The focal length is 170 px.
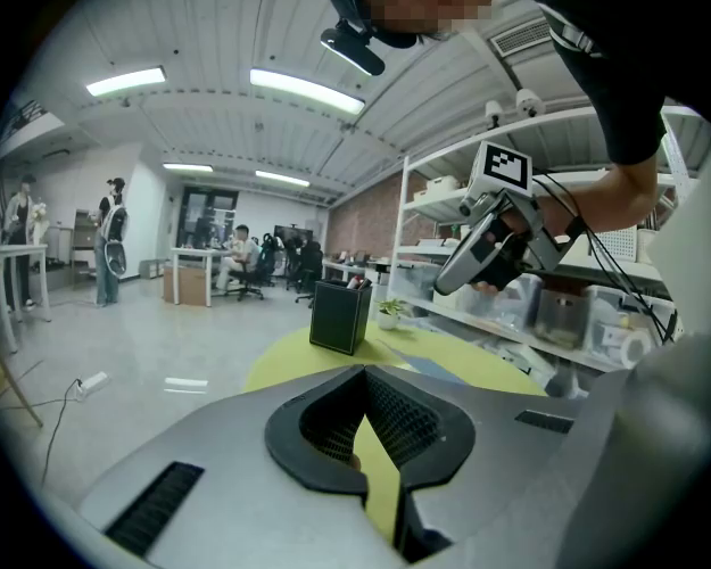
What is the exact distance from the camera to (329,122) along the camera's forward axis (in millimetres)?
2047

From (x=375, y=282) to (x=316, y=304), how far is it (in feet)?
6.137

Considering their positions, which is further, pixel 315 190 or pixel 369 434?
pixel 315 190

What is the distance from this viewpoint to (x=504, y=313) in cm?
82.1

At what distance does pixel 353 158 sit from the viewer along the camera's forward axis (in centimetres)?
316.9

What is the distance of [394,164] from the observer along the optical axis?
9.010ft

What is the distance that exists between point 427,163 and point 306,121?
2.059 metres

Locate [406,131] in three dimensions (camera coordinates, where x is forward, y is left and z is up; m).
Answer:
(2.113, -0.801, 2.432)

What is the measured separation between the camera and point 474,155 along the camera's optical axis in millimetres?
1111

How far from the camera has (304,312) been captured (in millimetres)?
2426

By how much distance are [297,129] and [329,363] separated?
3493mm

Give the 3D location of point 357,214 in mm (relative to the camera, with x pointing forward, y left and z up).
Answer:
(3671, -47, 1565)

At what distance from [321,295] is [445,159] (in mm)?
1817

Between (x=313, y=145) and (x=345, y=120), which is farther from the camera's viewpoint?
(x=313, y=145)

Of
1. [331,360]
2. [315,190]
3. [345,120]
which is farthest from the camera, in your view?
[315,190]

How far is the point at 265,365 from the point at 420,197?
1.634m

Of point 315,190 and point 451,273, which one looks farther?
point 315,190

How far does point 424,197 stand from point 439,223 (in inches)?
25.57

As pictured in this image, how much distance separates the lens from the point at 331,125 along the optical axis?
212.5 cm

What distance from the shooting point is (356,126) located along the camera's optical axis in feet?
7.061

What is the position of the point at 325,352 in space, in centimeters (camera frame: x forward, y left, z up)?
(30.8, 5.5, -12.6)

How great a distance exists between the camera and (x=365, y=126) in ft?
7.011

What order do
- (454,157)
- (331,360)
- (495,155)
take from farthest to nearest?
(454,157)
(331,360)
(495,155)
